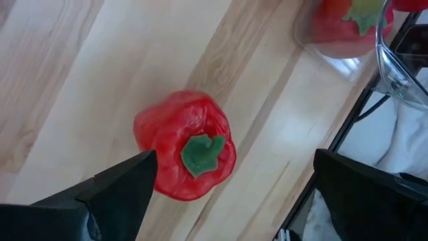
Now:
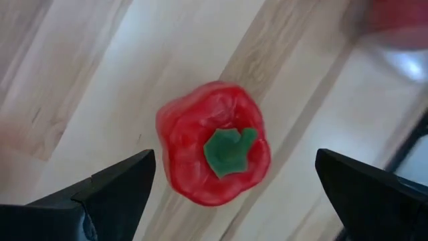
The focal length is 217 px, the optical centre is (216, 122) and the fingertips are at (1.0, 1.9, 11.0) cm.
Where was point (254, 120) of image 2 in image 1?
[221, 125]
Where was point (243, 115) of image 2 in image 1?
[212, 122]
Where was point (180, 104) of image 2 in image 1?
[157, 115]
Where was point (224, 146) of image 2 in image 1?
[198, 150]
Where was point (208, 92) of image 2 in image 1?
[182, 104]
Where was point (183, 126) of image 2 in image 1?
[162, 136]
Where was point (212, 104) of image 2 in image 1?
[187, 116]
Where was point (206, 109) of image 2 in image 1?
[182, 120]
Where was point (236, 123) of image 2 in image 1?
[206, 129]
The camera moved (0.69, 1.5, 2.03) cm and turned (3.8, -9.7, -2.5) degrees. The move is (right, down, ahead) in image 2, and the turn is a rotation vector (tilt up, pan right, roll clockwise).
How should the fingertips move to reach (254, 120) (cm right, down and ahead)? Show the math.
In image 1: (221, 125)
Lens distortion: small
With the camera's turn undone = (221, 125) rotated by (-3.8, 9.7, 2.5) degrees = (258, 141)
Parallax in y = 141 − 120 = 21 px
Pixels from centre = 141 − 122 = 19 px
Depth = (focal length × move down − pixels from centre × move ahead) ÷ parallax = (217 × 1.5 − 19 × 2.03) ÷ 21 = (325.5 − 38.57) ÷ 21 = 286.93 ÷ 21 = 13.7 cm
Right of the camera = (x − centre x) × depth ÷ focal length = (254 − 216) × 13.7 ÷ 217 = 2.4 cm
Down from the camera = (y − centre y) × depth ÷ focal length = (120 − 122) × 13.7 ÷ 217 = -0.1 cm
Offset = (right, down, depth) − fingertips = (2.4, -0.1, 13.7) − (1.0, 1.9, 11.0) = (1.4, -2.0, 2.7) cm
Between the fingers? no
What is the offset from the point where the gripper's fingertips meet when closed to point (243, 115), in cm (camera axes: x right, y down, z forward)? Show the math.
In image 1: (212, 122)
Lens distortion: small
With the camera's turn undone = (212, 122) rotated by (-3.8, 9.7, 2.5) degrees = (249, 137)
Parallax in y = 137 − 115 = 22 px
Pixels from centre = 137 − 122 = 15 px
Depth = (focal length × move down − pixels from centre × move ahead) ÷ parallax = (217 × 1.5 − 15 × 2.03) ÷ 22 = (325.5 − 30.45) ÷ 22 = 295.05 ÷ 22 = 13.4 cm
Right of the camera = (x − centre x) × depth ÷ focal length = (243 − 216) × 13.4 ÷ 217 = 1.7 cm
Down from the camera = (y − centre y) × depth ÷ focal length = (115 − 122) × 13.4 ÷ 217 = -0.4 cm
Offset = (right, down, depth) − fingertips = (1.7, -0.4, 13.4) − (1.0, 1.9, 11.0) = (0.7, -2.3, 2.4) cm
Between the fingers? no
